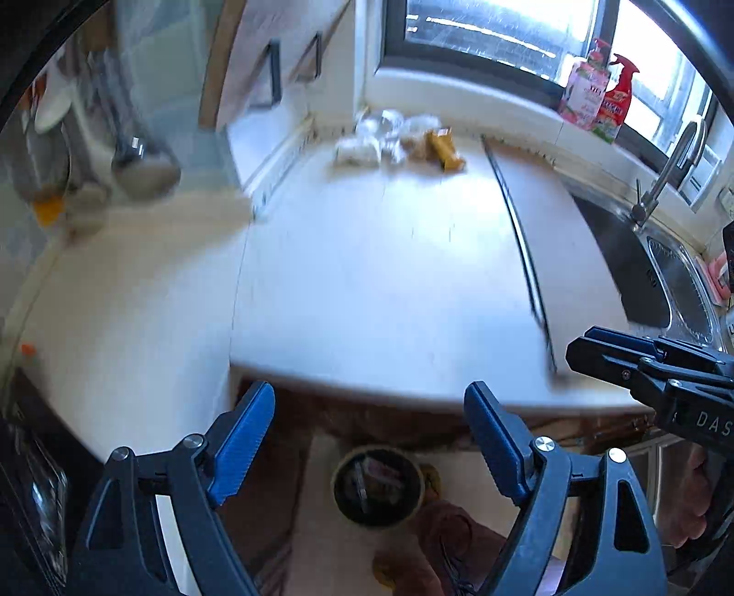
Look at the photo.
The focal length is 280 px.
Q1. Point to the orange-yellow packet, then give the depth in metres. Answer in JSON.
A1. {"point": [444, 148], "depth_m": 0.381}

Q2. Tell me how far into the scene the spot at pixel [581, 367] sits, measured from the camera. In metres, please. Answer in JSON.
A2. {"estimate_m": 0.120}

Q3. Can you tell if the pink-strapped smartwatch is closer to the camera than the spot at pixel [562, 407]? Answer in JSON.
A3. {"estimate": null}

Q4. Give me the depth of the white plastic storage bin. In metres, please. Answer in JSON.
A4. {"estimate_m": null}

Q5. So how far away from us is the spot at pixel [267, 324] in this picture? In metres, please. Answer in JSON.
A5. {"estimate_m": 0.256}

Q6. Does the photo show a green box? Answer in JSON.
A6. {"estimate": false}

